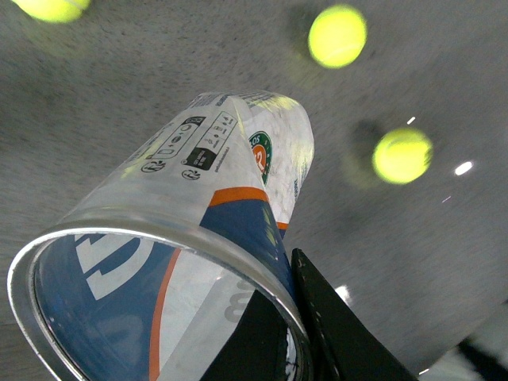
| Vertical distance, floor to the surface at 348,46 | 5.5 cm. |
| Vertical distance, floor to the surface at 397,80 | 0.0 cm. |
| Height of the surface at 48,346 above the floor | 22.8 cm. |
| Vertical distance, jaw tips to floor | 24.2 cm. |
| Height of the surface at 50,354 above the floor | 22.8 cm. |
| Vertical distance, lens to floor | 33.4 cm. |
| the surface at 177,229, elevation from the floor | 26.9 cm. |
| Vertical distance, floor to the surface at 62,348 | 22.7 cm. |
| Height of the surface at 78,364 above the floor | 22.6 cm. |
